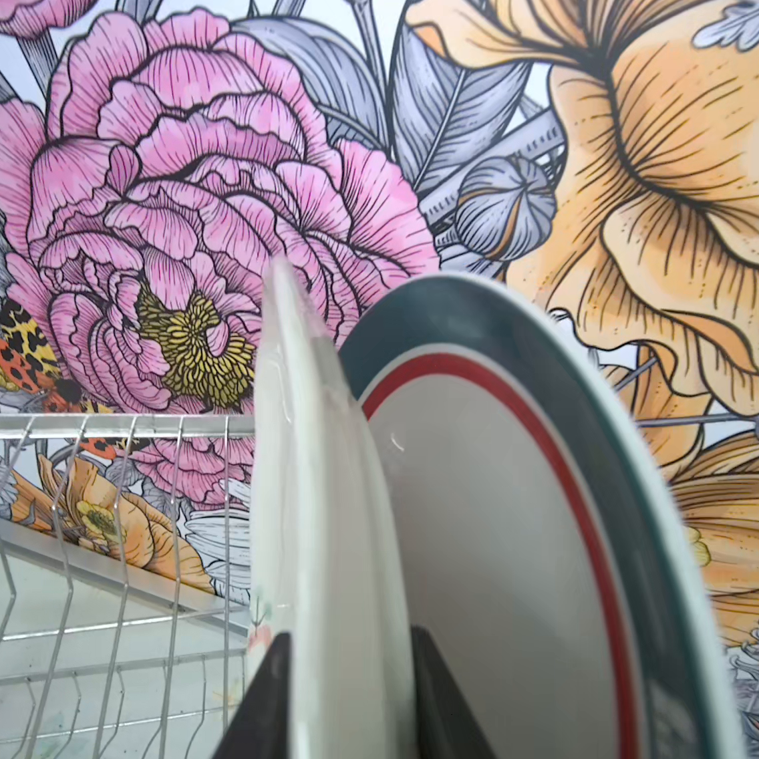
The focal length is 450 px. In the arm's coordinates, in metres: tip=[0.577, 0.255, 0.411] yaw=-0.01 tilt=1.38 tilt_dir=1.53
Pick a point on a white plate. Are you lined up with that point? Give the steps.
White plate: pixel (552, 462)
Where the gripper would land if it went straight down: (345, 655)
Gap right in the picture ≈ 0.039 m
Gap up in the picture ≈ 0.024 m
Picture right, in the arm's axes = (cos(yaw), sin(yaw)) = (cos(-0.01), sin(-0.01)) = (1.000, -0.010)
Picture up, in the arm's axes = (-sin(yaw), cos(yaw)) = (0.010, 1.000)
Move = gap right · picture right + gap up · picture up = 0.039 · (1.000, -0.010) + 0.024 · (0.010, 1.000) = (0.039, 0.024) m
Goal = tip + move = (0.577, 0.255) + (0.039, 0.024) = (0.616, 0.279) m
Length of the move = √(0.039² + 0.024²) = 0.046 m
Lined up (within 0.02 m)? 0.046 ≥ 0.02, so no
